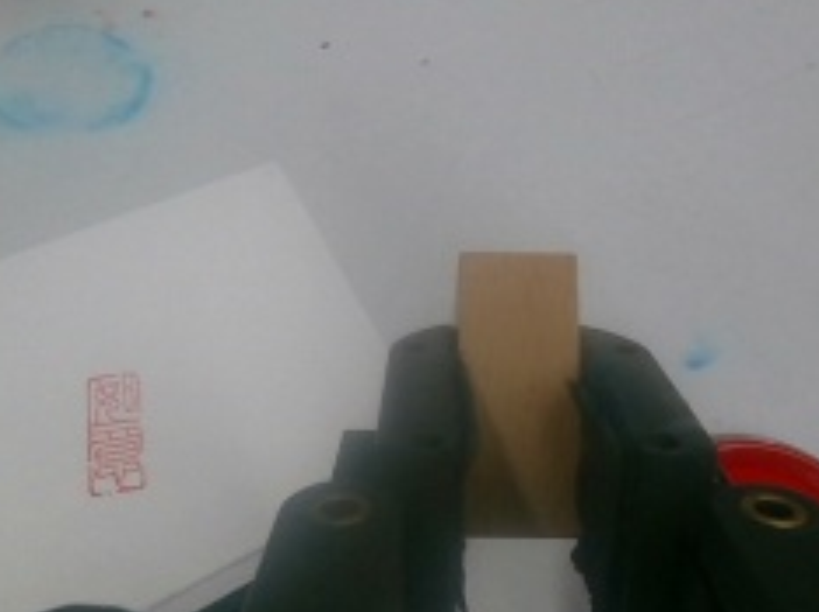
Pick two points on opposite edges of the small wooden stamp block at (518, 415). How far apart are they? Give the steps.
Actual size ≈ 3.6 cm
Endpoints: (518, 253), (518, 536)
Apparent size = 536 − 253 = 283 px
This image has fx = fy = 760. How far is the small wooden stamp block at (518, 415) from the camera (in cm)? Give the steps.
Depth = focal length × actual size / apparent size = 760 × 3.6 / 283 = 9.7 cm
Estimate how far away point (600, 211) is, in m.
0.236
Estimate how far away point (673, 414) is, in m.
0.084
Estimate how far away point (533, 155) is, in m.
0.242
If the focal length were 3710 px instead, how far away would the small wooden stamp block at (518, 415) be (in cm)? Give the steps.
Depth = focal length × actual size / apparent size = 3710 × 3.6 / 283 = 47.2 cm
